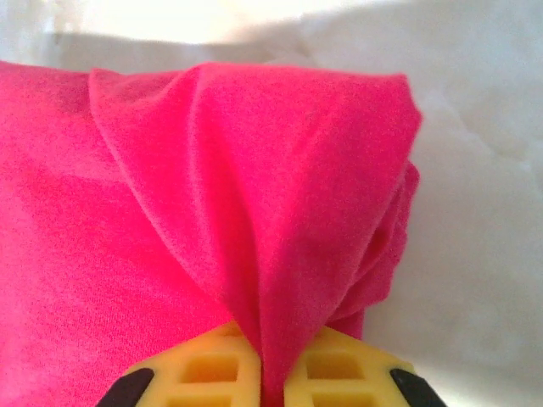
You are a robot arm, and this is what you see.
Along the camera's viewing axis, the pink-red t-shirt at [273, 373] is 6 centimetres out.
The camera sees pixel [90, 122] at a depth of 10 centimetres.
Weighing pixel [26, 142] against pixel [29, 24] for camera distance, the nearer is pixel [26, 142].
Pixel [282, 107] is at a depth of 8 centimetres.
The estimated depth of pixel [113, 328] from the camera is 10 centimetres.
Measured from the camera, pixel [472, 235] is 9 centimetres away.
